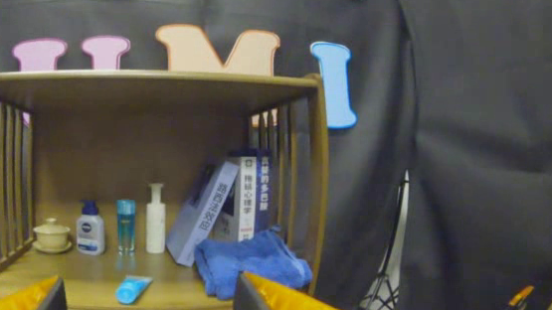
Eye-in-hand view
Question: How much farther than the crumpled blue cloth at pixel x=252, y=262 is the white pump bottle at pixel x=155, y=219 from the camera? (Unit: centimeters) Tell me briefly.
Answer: 16.8 centimeters farther.

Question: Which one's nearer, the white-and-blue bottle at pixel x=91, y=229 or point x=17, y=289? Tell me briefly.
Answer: Point x=17, y=289.

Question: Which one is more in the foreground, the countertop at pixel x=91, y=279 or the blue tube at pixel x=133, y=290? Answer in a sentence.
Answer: The blue tube is closer.

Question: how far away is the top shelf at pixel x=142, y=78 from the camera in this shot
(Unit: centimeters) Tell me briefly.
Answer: Around 41.6 centimeters.

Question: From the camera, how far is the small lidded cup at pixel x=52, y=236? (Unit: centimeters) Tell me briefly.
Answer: Looks like 53.5 centimeters.

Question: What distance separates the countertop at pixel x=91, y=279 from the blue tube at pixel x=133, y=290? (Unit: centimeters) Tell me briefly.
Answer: Estimated: 13.0 centimeters.

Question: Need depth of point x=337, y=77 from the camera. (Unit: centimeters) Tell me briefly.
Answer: Maybe 99.8 centimeters.

